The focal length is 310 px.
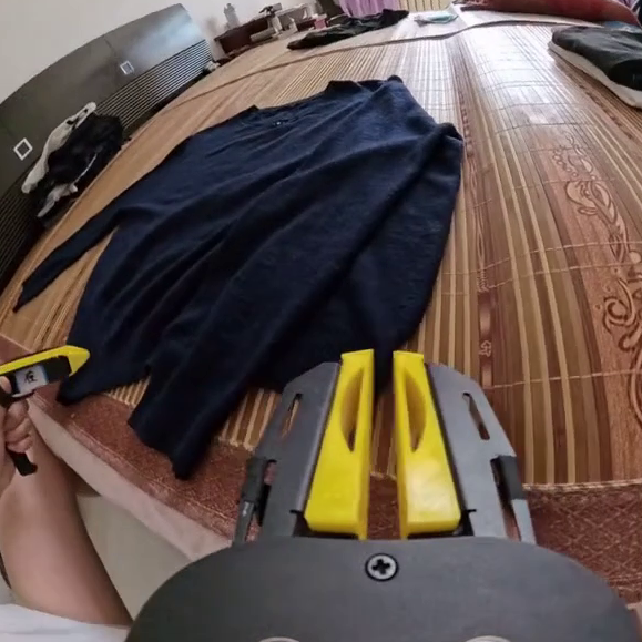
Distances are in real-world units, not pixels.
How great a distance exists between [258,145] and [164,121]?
105.2cm

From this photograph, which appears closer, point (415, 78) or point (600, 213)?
point (600, 213)

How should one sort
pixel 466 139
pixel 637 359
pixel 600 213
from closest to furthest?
1. pixel 637 359
2. pixel 600 213
3. pixel 466 139

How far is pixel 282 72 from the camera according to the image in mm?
1041

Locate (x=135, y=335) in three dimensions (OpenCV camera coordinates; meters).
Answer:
(-0.283, 0.021, 0.439)

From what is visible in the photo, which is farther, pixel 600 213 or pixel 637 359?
pixel 600 213

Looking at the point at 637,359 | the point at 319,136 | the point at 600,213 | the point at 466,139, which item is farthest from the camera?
the point at 319,136

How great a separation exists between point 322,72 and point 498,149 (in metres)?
0.835

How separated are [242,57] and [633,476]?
9.841 feet

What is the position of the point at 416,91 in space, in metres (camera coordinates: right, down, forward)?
(0.192, -0.524, 0.573)

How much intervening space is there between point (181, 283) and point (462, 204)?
0.409m

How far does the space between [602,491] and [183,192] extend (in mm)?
819

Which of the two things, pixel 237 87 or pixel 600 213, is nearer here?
pixel 600 213

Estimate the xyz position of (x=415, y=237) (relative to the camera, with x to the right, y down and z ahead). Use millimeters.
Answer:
(107, -98, 343)

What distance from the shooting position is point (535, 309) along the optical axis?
226mm

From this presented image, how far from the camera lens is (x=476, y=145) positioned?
38.2 centimetres

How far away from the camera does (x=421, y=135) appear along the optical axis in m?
0.441

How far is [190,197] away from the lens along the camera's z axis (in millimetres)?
617

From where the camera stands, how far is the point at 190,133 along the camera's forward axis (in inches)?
37.65

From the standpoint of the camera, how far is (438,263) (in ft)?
1.024

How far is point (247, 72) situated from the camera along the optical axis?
51.05 inches

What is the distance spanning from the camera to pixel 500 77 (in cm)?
47.2

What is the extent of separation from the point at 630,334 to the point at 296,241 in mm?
376
